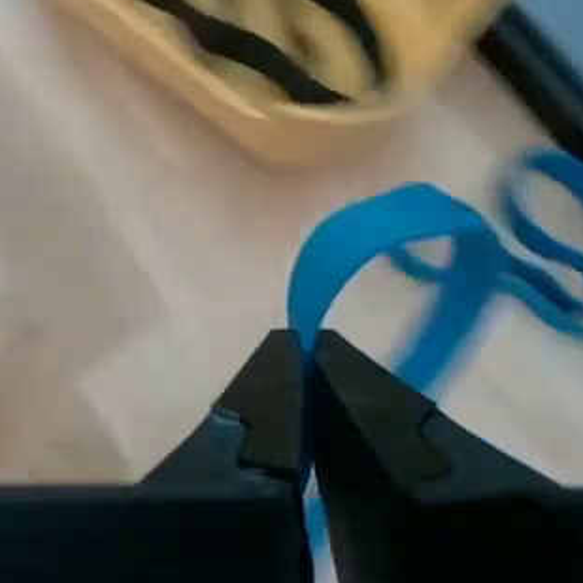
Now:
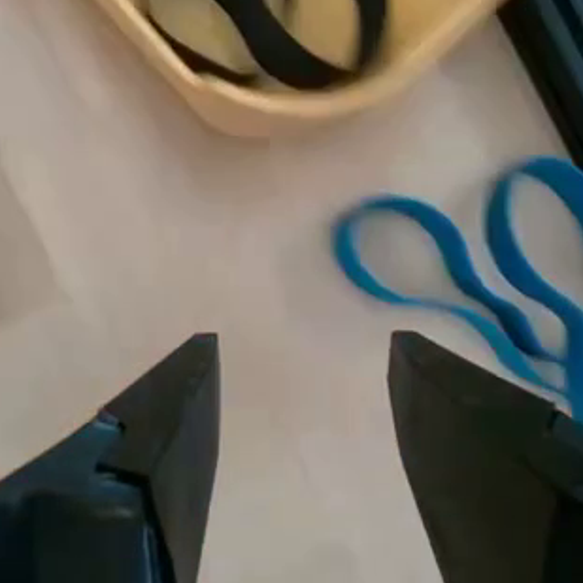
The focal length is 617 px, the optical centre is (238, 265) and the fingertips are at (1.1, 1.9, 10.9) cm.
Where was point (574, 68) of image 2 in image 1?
[551, 82]
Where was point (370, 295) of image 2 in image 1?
[411, 277]
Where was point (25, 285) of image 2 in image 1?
[134, 310]
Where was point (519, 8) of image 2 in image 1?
[495, 45]
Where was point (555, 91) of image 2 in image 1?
[540, 103]
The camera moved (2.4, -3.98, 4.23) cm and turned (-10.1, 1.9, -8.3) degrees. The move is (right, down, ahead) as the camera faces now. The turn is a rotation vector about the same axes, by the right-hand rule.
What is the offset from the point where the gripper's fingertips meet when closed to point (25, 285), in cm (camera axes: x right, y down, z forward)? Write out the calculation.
In image 1: (134, 310)
Lens distortion: small
With the camera's turn undone = (134, 310) rotated by (10.1, -1.9, 8.3) degrees = (115, 184)
Parallax in y = 184 - 285 = -101 px
Pixels from centre = 184 - 265 = -81 px
Depth = (focal length × move down - pixels from centre × move ahead) / parallax = (617 × (-3.98) - (-81) × 4.23) / (-101) = (-2455.66 - (-342.63)) / (-101) = -2113.03 / (-101) = 20.9 cm
Right of the camera = (x - centre x) × depth / focal length = (25 - 238) × 20.9 / 617 = -7.2 cm
Down from the camera = (y - centre y) × depth / focal length = (285 - 265) × 20.9 / 617 = 0.7 cm
From the fingertips = (right, down, depth) - fingertips = (-7.2, 0.7, 20.9) - (1.1, 1.9, 10.9) = (-8.3, -1.2, 10.0) cm
Is that point where the fingertips would close? no
